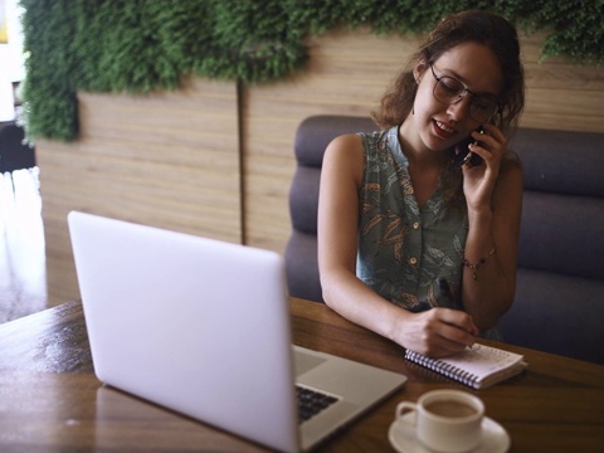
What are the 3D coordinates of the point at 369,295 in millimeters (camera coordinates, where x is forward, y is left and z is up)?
(1448, -132, -135)

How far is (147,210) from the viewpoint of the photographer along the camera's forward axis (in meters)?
3.58

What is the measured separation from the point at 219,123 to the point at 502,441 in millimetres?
2436

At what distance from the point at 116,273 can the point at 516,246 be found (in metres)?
1.03

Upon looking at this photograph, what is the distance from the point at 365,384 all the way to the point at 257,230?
6.93 ft

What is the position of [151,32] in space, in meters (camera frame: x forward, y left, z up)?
(3.24, 0.65, 0.84)

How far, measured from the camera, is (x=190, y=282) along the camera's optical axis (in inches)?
38.2

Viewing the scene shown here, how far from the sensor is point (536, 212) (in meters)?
2.22

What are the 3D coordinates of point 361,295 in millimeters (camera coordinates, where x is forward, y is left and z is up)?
(1457, -118, -135)

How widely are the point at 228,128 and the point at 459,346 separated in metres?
2.13

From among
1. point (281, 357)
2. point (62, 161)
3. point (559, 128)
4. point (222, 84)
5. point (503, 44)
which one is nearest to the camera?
point (281, 357)

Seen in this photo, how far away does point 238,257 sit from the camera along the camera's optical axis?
2.96 feet

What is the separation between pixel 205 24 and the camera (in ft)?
10.2

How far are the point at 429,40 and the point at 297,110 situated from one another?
4.50 feet

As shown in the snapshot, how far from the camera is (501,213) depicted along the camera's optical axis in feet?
5.72

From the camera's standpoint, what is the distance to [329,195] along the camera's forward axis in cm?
169

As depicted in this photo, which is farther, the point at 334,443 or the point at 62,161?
the point at 62,161

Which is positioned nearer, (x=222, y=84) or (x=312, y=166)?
(x=312, y=166)

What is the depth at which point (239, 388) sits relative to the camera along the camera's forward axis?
974mm

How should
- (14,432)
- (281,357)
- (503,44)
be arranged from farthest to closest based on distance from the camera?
(503,44)
(14,432)
(281,357)

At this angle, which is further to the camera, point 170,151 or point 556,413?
point 170,151

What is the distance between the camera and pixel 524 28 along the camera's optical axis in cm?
236

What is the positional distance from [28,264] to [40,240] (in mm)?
650
